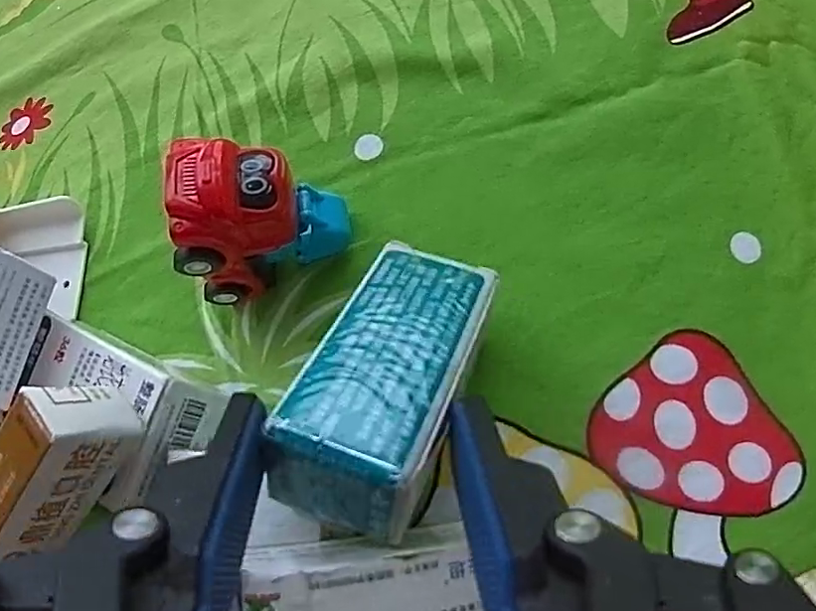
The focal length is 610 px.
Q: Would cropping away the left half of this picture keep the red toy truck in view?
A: no
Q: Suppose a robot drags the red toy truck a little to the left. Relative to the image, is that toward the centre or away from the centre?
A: away from the centre
